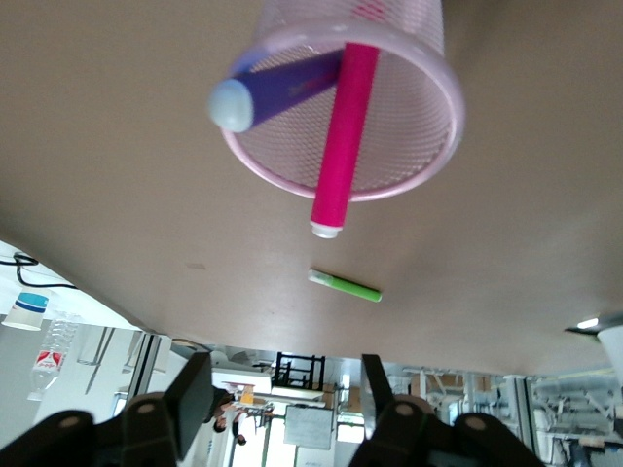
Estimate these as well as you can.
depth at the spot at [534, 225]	36.1 centimeters
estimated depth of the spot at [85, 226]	47.8 centimeters
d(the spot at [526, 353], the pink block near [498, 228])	not found
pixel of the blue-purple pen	[282, 88]
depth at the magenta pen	15.6 centimeters
